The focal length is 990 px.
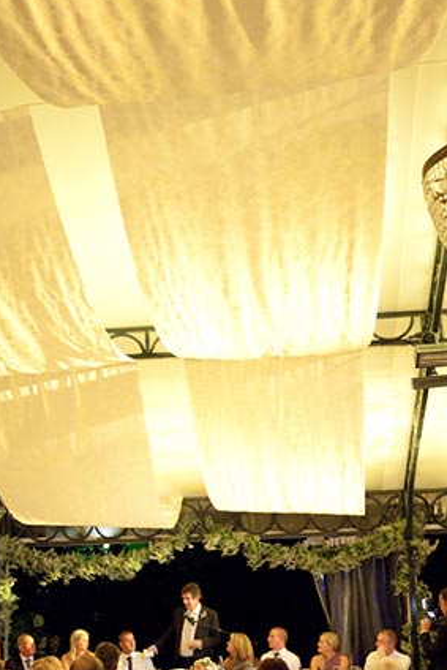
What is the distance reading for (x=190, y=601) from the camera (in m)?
9.73

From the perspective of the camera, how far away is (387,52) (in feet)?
9.82

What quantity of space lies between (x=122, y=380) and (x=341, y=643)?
578 centimetres

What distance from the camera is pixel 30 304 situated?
5.20 metres

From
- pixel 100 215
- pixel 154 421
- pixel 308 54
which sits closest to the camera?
pixel 308 54

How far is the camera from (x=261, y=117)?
427 cm

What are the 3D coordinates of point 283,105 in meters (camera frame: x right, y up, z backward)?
(0.25, 0.96, -4.23)

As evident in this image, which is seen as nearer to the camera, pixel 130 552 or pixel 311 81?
pixel 311 81

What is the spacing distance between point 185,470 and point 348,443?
3468 millimetres

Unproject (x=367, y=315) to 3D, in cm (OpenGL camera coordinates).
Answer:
(76, 10, -530)

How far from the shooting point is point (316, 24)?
9.46 ft

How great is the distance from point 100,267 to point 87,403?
40.9 inches

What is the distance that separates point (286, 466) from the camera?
25.1 feet

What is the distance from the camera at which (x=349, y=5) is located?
9.25 ft

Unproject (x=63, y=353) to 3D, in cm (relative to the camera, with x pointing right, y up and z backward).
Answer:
(-91, -10, -565)

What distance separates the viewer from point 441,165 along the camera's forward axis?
3.51m

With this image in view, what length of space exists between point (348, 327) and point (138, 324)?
3.46 metres

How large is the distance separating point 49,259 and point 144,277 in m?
0.49

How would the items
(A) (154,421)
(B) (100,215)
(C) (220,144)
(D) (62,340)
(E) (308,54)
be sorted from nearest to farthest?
(E) (308,54)
(C) (220,144)
(D) (62,340)
(B) (100,215)
(A) (154,421)

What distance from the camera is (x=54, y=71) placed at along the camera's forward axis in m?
3.05

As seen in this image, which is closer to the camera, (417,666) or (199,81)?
(199,81)

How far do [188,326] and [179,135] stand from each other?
1.27m
